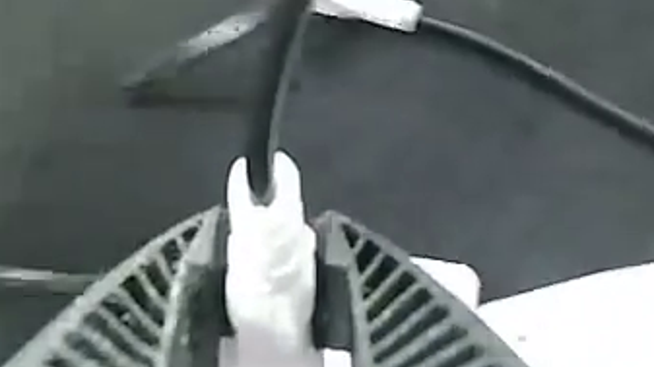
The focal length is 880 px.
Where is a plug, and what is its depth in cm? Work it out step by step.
Pixel: (268, 358)
Edge pixels: (225, 285), (314, 280)
Span in pixels = √((314 - 225)² + (285 - 280)²) = 89 px
Actual span ≈ 1.2 cm
Distance = focal length · actual span / span in pixels = 880 · 1.2 / 89 = 11.9 cm
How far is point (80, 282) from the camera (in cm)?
23.4
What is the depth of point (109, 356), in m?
0.099
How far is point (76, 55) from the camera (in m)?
0.266
